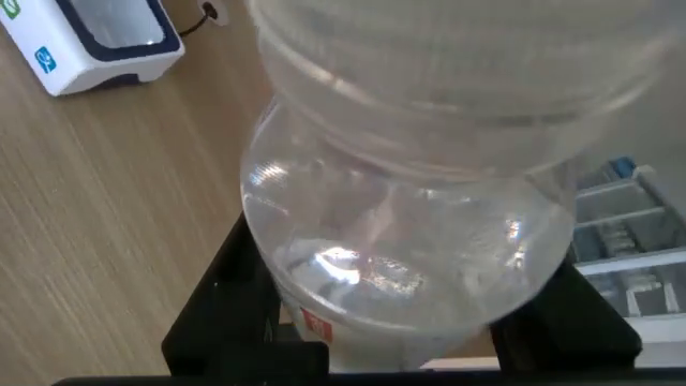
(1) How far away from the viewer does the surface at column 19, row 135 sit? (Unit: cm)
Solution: I'd say 27.8 centimeters.
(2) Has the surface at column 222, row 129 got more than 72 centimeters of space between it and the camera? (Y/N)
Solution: N.
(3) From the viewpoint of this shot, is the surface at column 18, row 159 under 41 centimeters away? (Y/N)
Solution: Y.
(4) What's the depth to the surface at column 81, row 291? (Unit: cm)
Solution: About 28.5 centimeters.
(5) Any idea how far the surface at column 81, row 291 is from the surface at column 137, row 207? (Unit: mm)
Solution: Approximately 88 millimeters.
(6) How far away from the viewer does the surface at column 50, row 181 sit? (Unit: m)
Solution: Close to 0.286 meters.
